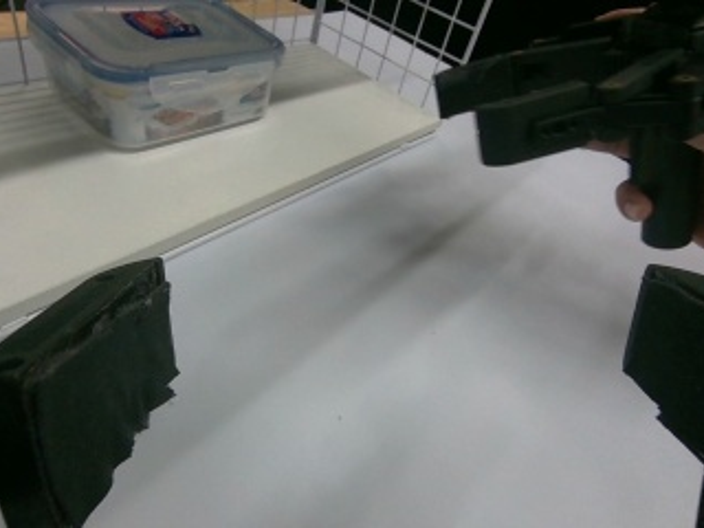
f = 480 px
Which sits closer to the camera, the spot at pixel <390, 311> or the spot at pixel <122, 386>, in this frame?
1) the spot at pixel <390, 311> 2) the spot at pixel <122, 386>
2
From the camera, how far is the spot at pixel <320, 447>?
1) 19.0 centimeters 2) 38.3 centimeters
1
I'd like the distance from the camera to the spot at pixel <672, 353>.
1) 5.4 centimeters 2) 8.0 centimeters
2
Q: distance between the spot at pixel <672, 353> and the spot at pixel <355, 177>?
1) 27.6 centimeters 2) 5.8 centimeters 3) 12.6 centimeters
1
If I'm looking through this camera, how far away is the spot at pixel <355, 177>?
1) 33.9 centimeters 2) 17.0 centimeters
1
